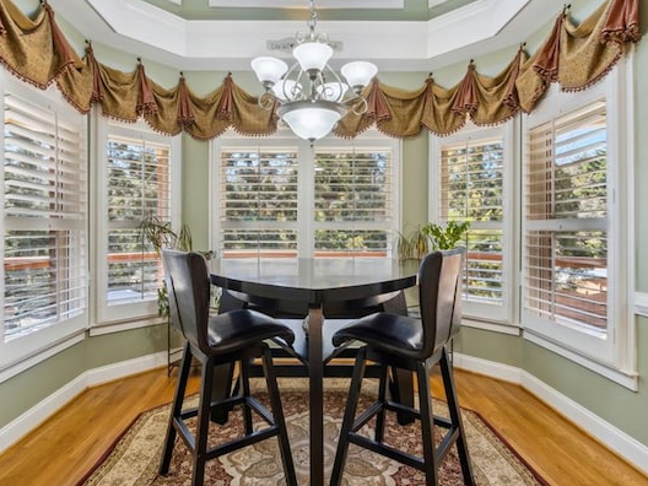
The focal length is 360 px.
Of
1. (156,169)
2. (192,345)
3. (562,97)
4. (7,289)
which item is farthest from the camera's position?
(156,169)

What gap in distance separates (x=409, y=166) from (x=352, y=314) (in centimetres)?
177

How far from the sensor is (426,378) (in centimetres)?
151

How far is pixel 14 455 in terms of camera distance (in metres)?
1.99

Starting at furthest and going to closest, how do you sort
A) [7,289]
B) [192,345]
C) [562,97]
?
[562,97]
[7,289]
[192,345]

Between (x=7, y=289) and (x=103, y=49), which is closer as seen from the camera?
(x=7, y=289)

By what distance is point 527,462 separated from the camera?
6.61ft

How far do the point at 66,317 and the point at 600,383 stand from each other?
357 cm

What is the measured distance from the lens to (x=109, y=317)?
2.96m

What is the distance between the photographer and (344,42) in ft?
10.6

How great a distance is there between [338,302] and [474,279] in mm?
2191

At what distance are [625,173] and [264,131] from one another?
2.68 m

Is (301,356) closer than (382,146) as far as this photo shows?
Yes

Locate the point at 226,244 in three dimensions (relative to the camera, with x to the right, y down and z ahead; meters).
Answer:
(-0.95, 0.02, 3.48)

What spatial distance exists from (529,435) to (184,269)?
2.28 metres

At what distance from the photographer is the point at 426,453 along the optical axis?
1514 millimetres

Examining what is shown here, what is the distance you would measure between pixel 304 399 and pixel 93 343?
177 centimetres

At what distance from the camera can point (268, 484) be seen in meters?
1.79

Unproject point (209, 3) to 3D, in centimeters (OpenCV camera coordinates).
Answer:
(-104, -218, 321)

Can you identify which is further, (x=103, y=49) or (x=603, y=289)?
(x=103, y=49)

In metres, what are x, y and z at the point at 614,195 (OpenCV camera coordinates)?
(1.68, -0.28, 2.16)

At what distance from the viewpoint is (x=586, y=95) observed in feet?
7.72

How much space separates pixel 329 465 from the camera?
1922mm
